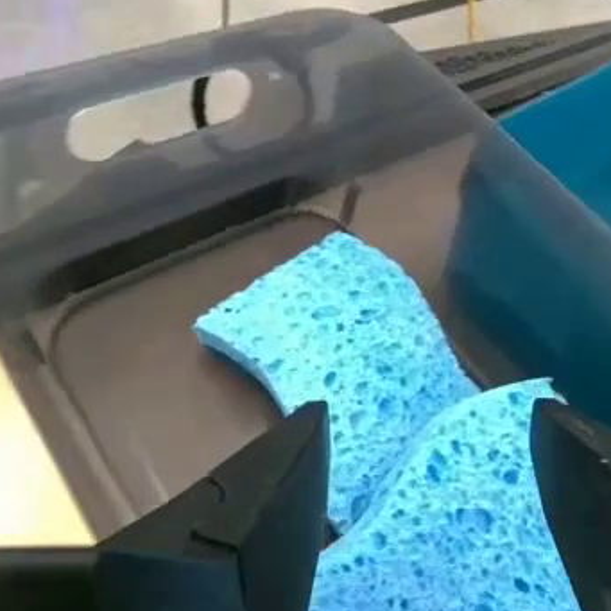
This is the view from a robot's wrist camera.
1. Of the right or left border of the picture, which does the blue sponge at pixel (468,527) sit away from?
left
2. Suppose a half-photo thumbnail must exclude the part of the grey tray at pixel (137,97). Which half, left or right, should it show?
right
